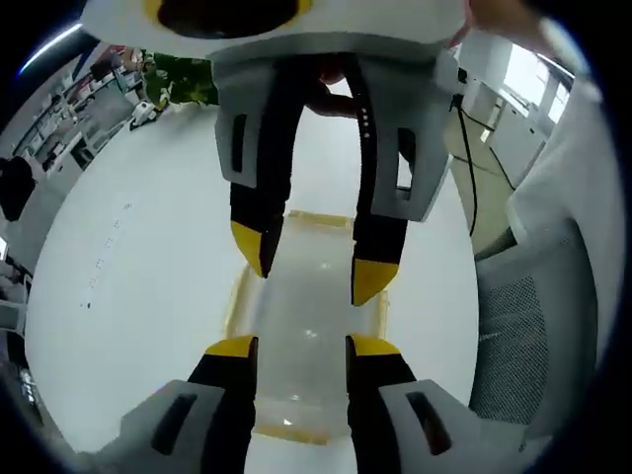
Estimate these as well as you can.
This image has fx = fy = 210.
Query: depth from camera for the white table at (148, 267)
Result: 9.1 in
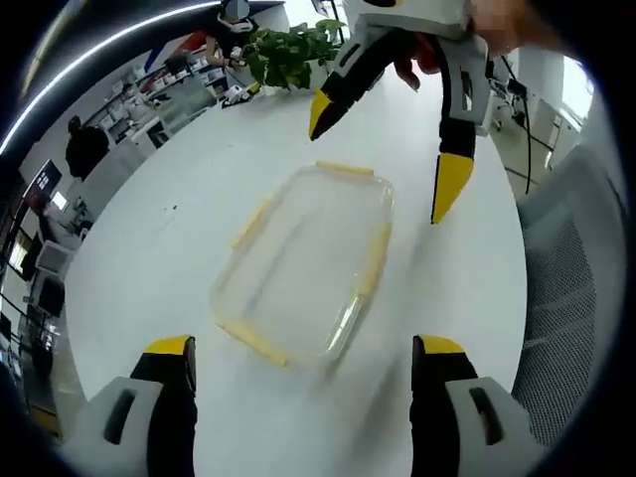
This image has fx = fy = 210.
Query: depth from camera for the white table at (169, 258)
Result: 11.1 in
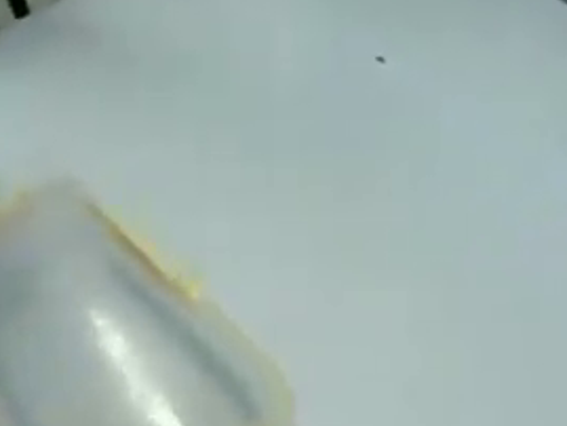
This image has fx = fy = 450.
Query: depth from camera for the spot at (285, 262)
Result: 10.3 in
